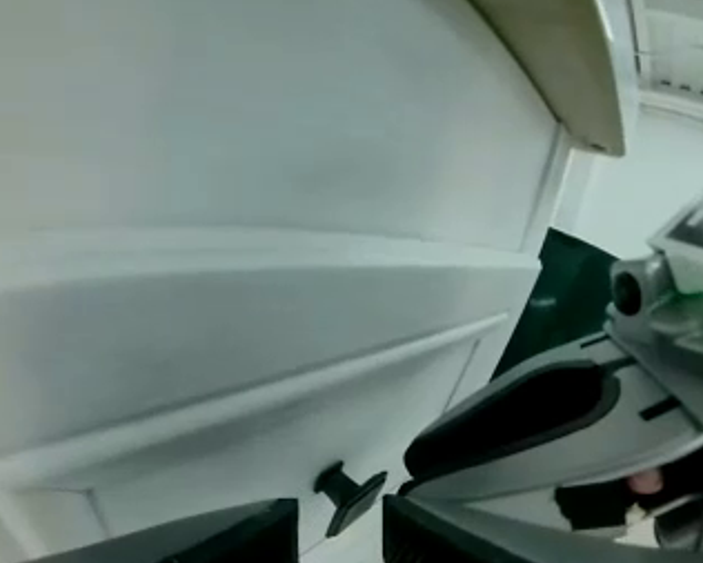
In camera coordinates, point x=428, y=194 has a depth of 126mm.
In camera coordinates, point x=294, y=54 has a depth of 72mm.
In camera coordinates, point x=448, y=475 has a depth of 92mm.
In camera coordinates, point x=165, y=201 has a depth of 65mm.
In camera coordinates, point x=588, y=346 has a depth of 128mm.
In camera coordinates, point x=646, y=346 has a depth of 96mm.
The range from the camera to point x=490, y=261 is 173mm.
